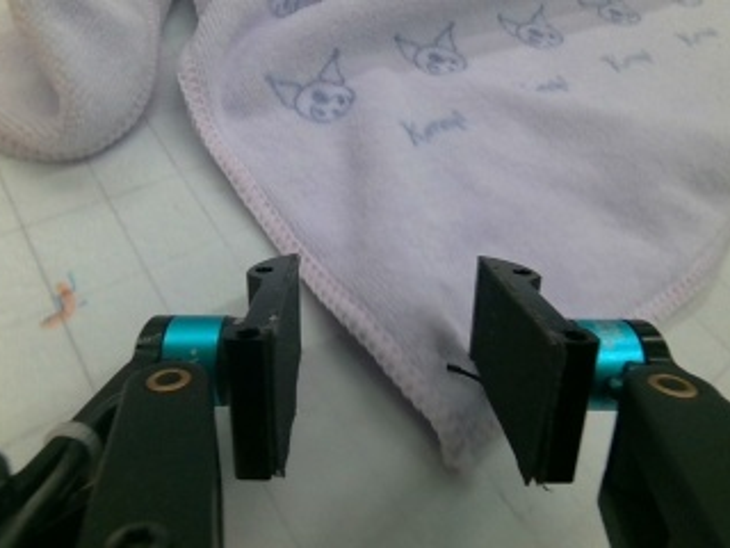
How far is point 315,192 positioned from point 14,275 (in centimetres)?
7.4

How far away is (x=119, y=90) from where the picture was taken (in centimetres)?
12.9

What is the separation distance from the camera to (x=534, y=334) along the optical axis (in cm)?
7.5

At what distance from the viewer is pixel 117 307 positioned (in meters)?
0.106

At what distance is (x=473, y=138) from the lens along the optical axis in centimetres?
16.0

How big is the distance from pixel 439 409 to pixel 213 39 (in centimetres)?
11.8

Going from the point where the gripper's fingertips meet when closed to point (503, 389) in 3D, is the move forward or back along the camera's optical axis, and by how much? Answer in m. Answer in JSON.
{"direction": "back", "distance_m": 0.028}

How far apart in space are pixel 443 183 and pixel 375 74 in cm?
4.8

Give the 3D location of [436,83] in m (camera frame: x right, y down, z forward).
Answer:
(0.024, -0.065, 0.170)

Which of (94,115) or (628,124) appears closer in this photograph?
(94,115)

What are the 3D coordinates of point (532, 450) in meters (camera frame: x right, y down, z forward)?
(0.025, 0.026, 0.075)

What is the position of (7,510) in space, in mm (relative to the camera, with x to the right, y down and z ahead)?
(-38, 25, 50)

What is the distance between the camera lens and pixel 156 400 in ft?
0.202

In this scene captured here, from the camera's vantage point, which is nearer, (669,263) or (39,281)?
(39,281)

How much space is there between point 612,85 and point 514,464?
0.503 ft

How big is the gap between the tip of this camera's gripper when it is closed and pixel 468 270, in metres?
0.022

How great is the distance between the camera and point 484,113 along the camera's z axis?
0.548 feet

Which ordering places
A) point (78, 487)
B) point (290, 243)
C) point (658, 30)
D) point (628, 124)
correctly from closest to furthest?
point (78, 487) → point (290, 243) → point (628, 124) → point (658, 30)

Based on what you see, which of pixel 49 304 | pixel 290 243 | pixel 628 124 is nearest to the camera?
pixel 49 304

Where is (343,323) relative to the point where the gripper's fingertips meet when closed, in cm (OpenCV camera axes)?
(-0.9, 0.4, 0.1)

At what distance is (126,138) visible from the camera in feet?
0.437

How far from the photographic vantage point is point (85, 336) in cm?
10.1

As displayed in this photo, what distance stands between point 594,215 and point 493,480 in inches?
3.50

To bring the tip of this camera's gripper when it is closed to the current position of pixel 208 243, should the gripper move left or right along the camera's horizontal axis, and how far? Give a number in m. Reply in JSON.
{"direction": "left", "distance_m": 0.043}

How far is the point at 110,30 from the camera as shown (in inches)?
4.90

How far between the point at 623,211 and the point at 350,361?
0.102 meters

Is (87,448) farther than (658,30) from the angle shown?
No
